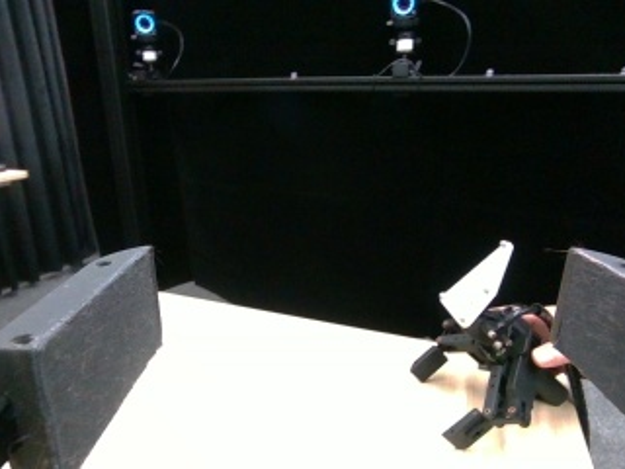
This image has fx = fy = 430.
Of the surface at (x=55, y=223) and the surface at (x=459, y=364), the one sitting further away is the surface at (x=55, y=223).
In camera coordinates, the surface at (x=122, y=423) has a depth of 0.41 metres.
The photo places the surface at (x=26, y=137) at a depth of 2.26 metres.
